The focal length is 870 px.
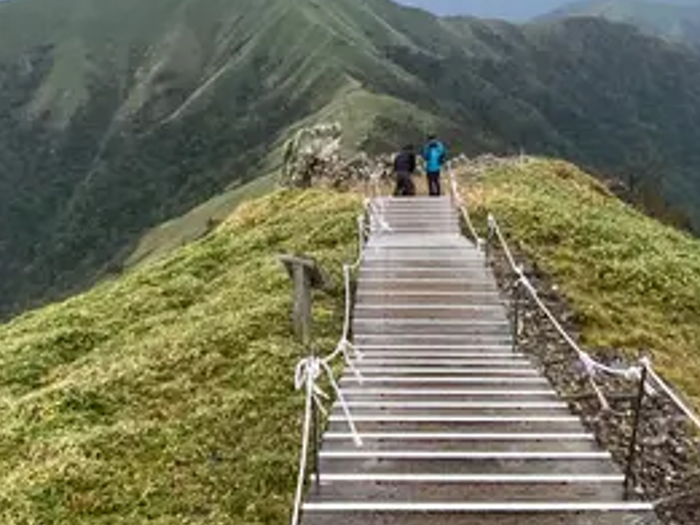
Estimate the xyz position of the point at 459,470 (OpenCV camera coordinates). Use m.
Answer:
(1.08, 1.99, 8.36)

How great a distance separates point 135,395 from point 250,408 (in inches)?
80.7

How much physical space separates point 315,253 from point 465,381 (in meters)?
8.58

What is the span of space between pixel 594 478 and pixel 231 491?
153 inches

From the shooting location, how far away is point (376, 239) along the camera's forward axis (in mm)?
20166

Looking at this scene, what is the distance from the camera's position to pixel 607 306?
16.2 m

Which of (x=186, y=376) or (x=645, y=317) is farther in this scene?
(x=645, y=317)

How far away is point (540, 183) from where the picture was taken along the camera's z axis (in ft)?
93.8

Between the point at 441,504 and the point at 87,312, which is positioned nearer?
the point at 441,504

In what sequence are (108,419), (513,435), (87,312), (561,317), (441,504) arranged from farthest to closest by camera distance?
(87,312) > (561,317) > (108,419) > (513,435) > (441,504)

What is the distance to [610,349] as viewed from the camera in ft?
45.2

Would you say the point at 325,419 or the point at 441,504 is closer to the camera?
the point at 441,504

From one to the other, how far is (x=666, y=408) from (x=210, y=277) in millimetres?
12131

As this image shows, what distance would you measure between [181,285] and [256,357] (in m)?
6.57

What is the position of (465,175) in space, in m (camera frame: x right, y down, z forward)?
(4.11, -3.04, 30.22)

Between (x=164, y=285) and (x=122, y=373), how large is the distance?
6.39 m

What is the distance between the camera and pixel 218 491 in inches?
384

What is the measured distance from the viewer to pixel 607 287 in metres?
17.4

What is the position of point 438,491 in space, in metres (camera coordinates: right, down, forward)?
(0.82, 2.05, 7.86)

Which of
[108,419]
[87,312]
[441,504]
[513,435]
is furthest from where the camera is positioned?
[87,312]

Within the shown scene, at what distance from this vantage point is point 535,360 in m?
13.1

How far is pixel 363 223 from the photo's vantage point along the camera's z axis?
20342 millimetres

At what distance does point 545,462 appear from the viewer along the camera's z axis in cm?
853
